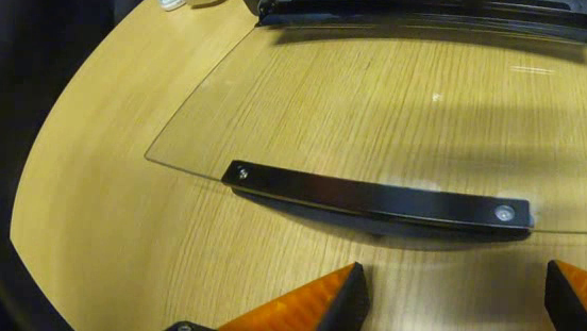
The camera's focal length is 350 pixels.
point <325, 243> range from camera	0.18m
point <397, 311> depth	0.15m
point <504, 246> ↔ point <250, 198> distance	0.14m
